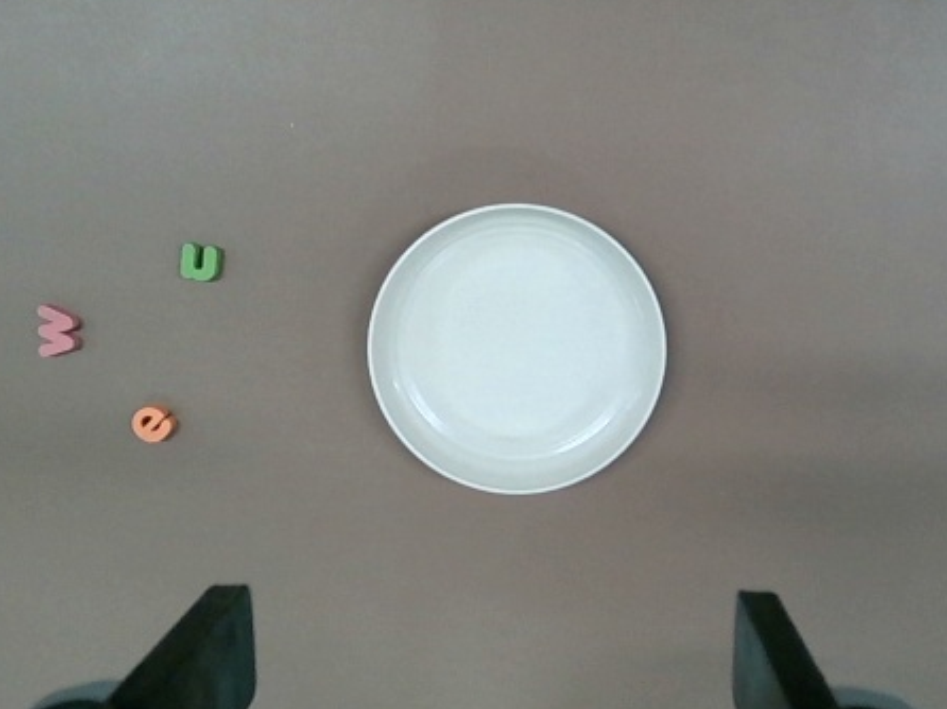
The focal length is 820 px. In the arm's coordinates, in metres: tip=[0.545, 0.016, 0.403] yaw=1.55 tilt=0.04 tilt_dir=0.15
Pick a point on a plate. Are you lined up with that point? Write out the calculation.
Plate: at (519, 340)
Spot straight below the gripper: (529, 306)
Gap right in the image ≈ -0.007 m
Gap up in the image ≈ -0.024 m
Image right, in the arm's axes = (cos(yaw), sin(yaw)) = (cos(1.55), sin(1.55)) = (0.021, 1.000)
Image up, in the arm's axes = (-sin(yaw), cos(yaw)) = (-1.000, 0.021)
Move = gap right × image right + gap up × image up = -0.007 × (0.021, 1.000) + (-0.024) × (-1.000, 0.021) = (0.024, -0.008) m
New position = tip + move = (0.545, 0.016) + (0.024, -0.008) = (0.569, 0.008) m
Distance to move = √(0.024² + (-0.008)²) = 0.025 m
Lined up (within 0.02 m)? 0.025 ≥ 0.02, so no
